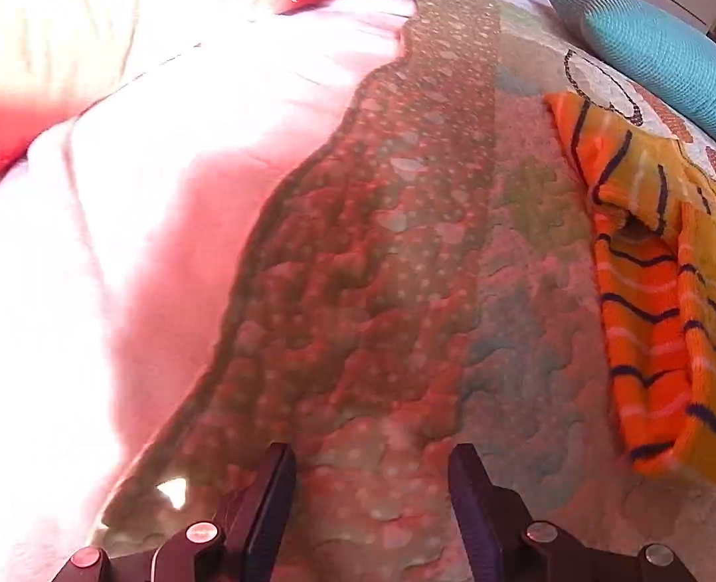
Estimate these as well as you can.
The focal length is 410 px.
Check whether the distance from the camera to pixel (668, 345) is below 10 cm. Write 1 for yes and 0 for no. 0
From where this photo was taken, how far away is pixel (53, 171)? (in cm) Depth: 17.3 cm.
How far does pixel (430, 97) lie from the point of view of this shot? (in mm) 248 mm or so.
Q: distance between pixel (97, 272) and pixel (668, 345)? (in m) Best guess: 0.260 m.
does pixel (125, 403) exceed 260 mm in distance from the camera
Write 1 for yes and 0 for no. 0
